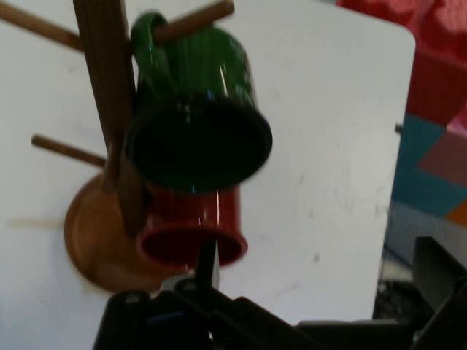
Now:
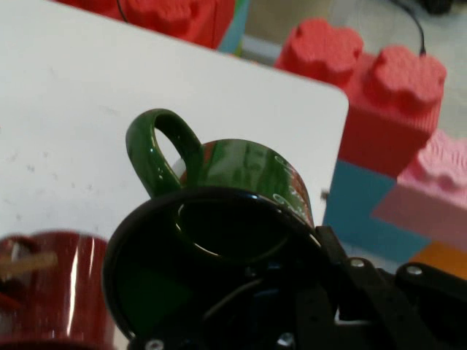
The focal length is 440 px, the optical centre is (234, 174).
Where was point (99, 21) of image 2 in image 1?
out of view
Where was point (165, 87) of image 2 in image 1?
[244, 30]
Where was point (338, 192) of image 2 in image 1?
hidden
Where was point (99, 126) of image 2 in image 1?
hidden
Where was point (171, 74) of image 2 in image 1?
[248, 17]
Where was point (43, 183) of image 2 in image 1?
hidden
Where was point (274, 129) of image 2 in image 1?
[348, 68]
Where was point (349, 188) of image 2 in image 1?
hidden
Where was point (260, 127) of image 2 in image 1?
[334, 66]
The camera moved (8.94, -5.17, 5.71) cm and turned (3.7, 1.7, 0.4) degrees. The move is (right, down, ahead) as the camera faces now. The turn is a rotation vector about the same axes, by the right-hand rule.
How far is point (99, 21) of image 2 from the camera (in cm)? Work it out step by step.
In image 1: out of view, so can't triangulate
Depth ≈ 67.6 cm
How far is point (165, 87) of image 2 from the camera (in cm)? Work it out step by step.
In image 1: (244, 30)
Lens distortion: small
With the camera's turn undone = (244, 30) rotated by (-3.7, -1.7, -0.4) degrees = (230, 61)
Disparity in x = 230 - 165 = 65 px
Pixels from centre = 230 - 234 = -4 px
Depth = (focal length * move right - pixels from centre * move ahead) / disparity = (440 * 8.94 - (-4) * 5.71) / 65 = (3933.6 - (-22.84)) / 65 = 3956.44 / 65 = 60.9 cm
